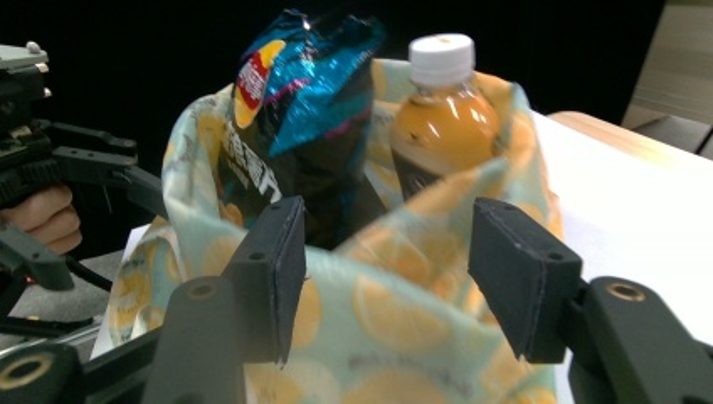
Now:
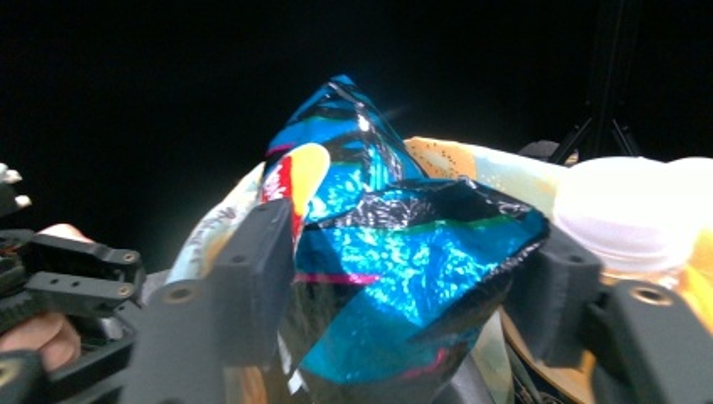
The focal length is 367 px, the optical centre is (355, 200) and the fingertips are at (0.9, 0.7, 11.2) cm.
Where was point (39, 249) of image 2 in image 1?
[57, 132]
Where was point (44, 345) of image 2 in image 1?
[59, 211]
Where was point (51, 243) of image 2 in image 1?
[66, 128]
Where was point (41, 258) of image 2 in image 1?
[60, 142]
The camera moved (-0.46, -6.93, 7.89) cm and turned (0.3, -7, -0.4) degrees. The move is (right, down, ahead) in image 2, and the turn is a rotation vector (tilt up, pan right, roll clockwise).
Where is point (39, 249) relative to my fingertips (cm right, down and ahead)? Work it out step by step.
Match in image 1: (57, 132)
Lens distortion: small
Without the rotation = (57, 132) rotated by (-0.3, 7, 0.4) degrees = (126, 138)
Disparity in y = 138 - 249 = -111 px
Pixels from centre = 138 - 200 = -62 px
Depth = (focal length · move down - pixels from centre · move ahead) / disparity = (367 · (-6.93) - (-62) · 7.89) / (-111) = (-2543.31 - (-489.18)) / (-111) = -2054.13 / (-111) = 18.5 cm
Right of the camera ≈ -16.2 cm
Down from the camera ≈ 2.5 cm
From the fingertips = (right, down, depth) - fingertips = (-16.2, 2.5, 18.5) - (0.9, 0.7, 11.2) = (-17.1, 1.8, 7.3) cm
Is that point where the fingertips would close? no
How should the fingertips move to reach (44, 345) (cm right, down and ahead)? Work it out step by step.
Match in image 1: (59, 211)
Lens distortion: small
Without the rotation = (59, 211) rotated by (-0.3, 7, 0.4) degrees = (127, 210)
Disparity in y = 210 - 345 = -135 px
Pixels from centre = 210 - 200 = 10 px
Depth = (focal length · move down - pixels from centre · move ahead) / disparity = (367 · (-6.93) - 10 · 7.89) / (-135) = (-2543.31 - 78.9) / (-135) = -2622.21 / (-135) = 19.4 cm
Right of the camera ≈ -16.6 cm
Down from the camera ≈ 7.8 cm
From the fingertips = (right, down, depth) - fingertips = (-16.6, 7.8, 19.4) - (0.9, 0.7, 11.2) = (-17.5, 7.1, 8.2) cm
Is that point where the fingertips would close? no
